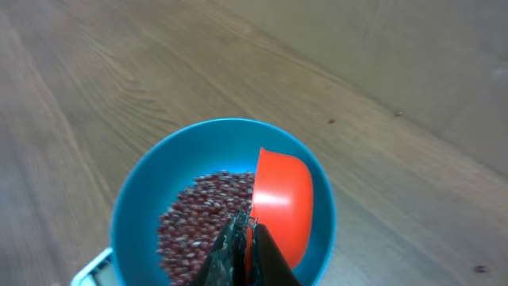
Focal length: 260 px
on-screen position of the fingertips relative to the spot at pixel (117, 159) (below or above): below
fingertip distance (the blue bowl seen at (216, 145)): 17.1 cm
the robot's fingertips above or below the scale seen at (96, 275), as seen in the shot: above
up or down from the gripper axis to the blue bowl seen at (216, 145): down
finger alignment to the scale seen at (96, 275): 15.2 cm left; 15.0 cm down
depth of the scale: 24.8 cm
